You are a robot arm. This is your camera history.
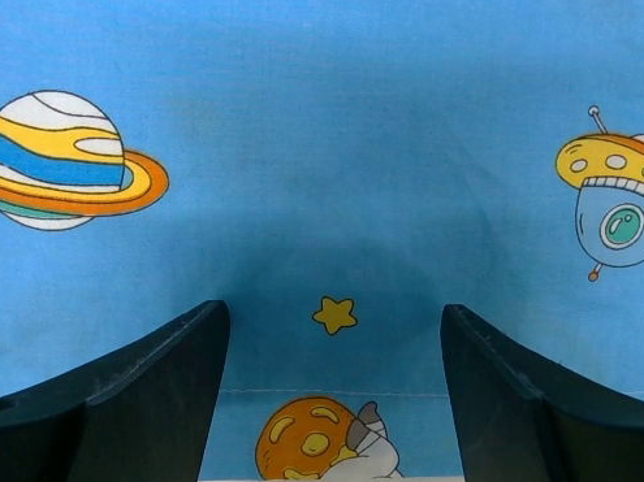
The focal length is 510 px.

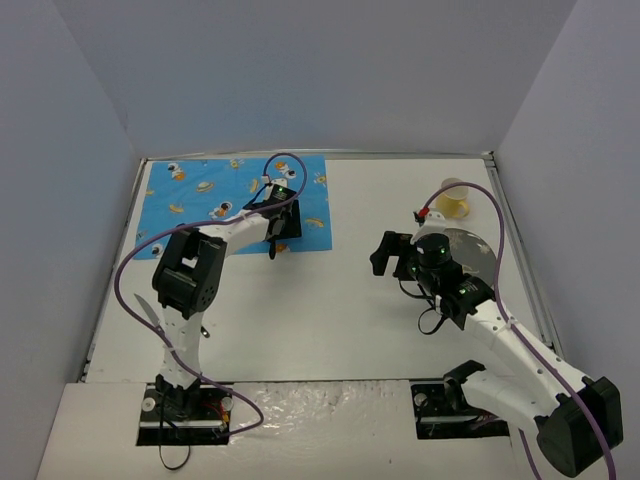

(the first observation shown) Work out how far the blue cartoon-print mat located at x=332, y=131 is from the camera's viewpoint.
140mm.
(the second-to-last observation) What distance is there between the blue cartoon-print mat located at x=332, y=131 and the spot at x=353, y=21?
29mm.
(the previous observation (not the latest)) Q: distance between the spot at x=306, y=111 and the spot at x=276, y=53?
17mm.
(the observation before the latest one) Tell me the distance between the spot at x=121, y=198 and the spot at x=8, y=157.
31mm.
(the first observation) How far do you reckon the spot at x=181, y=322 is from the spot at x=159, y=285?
26mm.
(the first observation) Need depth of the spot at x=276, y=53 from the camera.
137mm.
